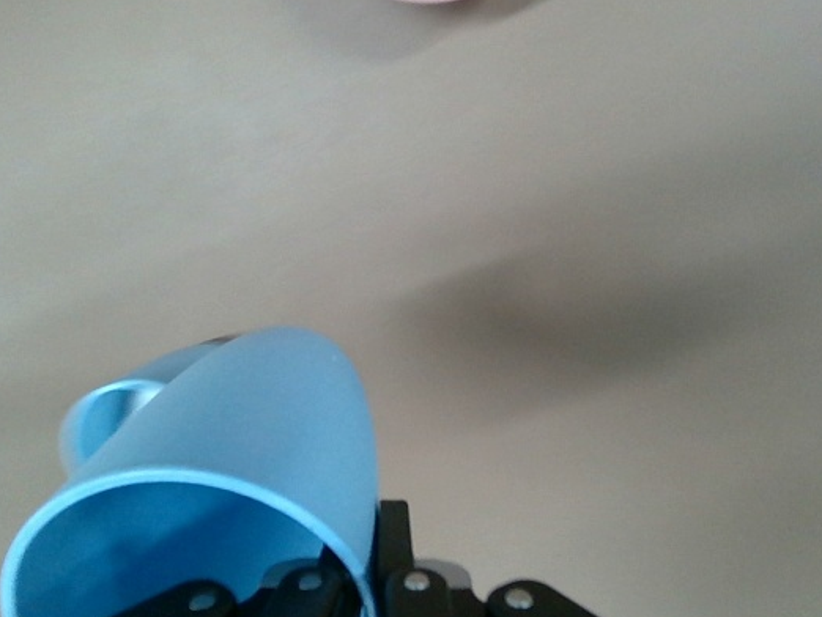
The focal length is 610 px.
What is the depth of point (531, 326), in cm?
38.9
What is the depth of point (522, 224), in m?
0.373
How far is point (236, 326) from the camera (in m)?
0.402
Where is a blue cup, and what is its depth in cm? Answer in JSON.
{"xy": [219, 463], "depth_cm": 11.4}
